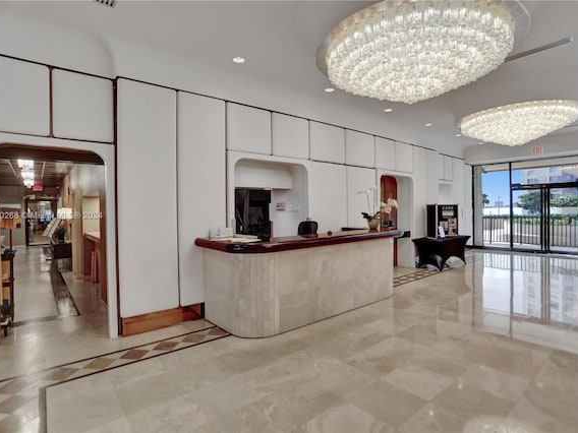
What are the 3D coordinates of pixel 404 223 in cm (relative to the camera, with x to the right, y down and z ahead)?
(309, 18, 844)

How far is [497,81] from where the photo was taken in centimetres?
510

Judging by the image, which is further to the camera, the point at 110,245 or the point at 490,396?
the point at 110,245

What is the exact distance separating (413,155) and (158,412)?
800 centimetres

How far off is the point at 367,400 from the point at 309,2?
12.3ft

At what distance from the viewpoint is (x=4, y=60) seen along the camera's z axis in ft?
11.4

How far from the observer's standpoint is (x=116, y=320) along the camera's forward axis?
13.3 ft

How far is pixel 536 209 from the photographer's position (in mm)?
10589

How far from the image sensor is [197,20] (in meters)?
3.64

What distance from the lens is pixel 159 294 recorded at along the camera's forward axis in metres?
4.34

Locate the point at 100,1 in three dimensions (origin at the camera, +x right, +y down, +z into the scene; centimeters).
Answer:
(-190, -217, 328)

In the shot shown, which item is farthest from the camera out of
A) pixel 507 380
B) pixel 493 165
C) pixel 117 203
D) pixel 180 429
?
pixel 493 165

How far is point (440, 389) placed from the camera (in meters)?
2.64

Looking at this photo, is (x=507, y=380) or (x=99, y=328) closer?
(x=507, y=380)

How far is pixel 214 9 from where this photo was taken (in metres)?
3.42

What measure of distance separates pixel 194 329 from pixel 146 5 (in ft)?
12.5

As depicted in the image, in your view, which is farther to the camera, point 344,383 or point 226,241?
point 226,241

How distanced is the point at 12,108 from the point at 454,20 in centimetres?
445

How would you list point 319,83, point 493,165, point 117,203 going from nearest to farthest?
point 117,203
point 319,83
point 493,165

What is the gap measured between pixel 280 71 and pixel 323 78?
0.73 m

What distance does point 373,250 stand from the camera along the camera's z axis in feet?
17.0

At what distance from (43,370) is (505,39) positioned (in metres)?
5.49

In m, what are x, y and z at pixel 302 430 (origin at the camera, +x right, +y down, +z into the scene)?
(0.10, 1.49, 2.22)
